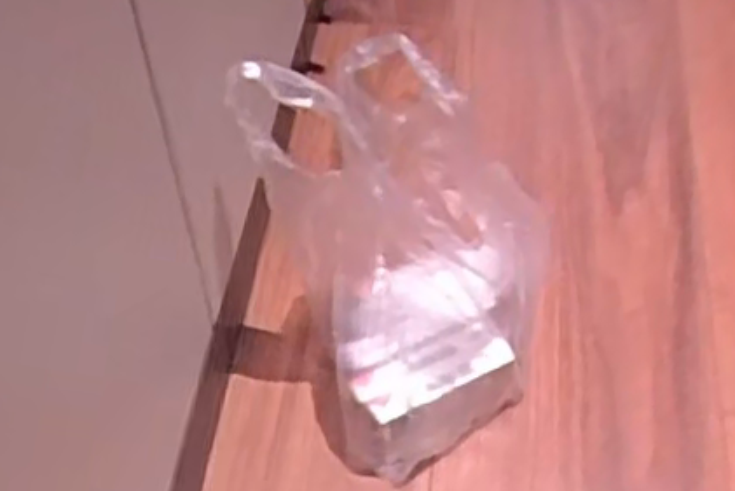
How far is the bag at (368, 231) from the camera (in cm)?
70.2
